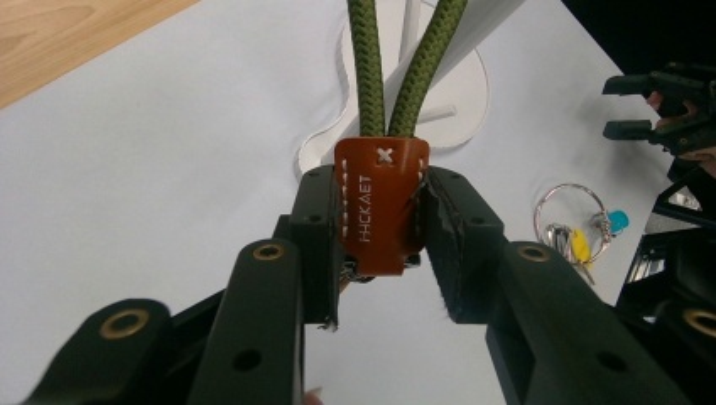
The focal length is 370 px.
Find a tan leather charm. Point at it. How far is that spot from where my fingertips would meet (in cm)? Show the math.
Where the fingertips would meet: pixel (374, 186), depth ~ 10.8 cm
Tan leather charm: pixel (380, 164), depth ~ 10.1 cm
Forward = object depth - fingertip depth = 10.1 - 10.8 = -0.7 cm
Right of the fingertips ~ 0.1 cm
Down from the fingertips ~ -0.6 cm
Straight-line distance = sqrt(forward**2 + right**2 + down**2) = sqrt((-0.7)**2 + 0.1**2 + (-0.6)**2) = 0.9 cm
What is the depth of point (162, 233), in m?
0.250
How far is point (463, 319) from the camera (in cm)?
8.3
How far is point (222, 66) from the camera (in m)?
0.291
